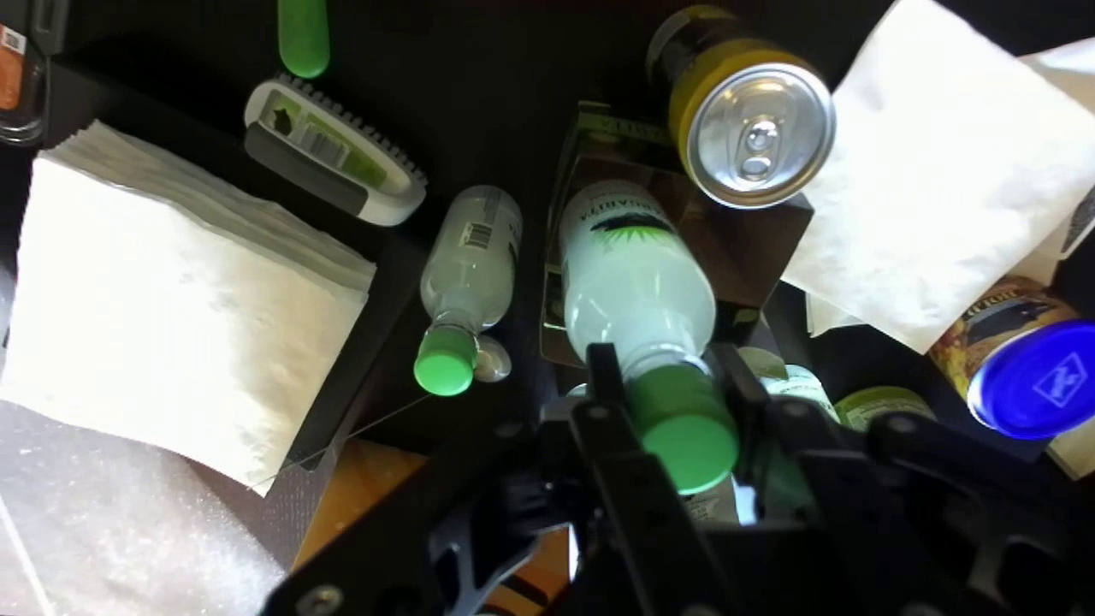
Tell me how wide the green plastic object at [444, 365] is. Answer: 2.4 centimetres
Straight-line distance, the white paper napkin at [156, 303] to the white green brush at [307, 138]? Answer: 12.5 centimetres
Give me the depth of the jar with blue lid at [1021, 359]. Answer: 38.9 centimetres
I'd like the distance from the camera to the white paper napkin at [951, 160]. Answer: 37.7 centimetres
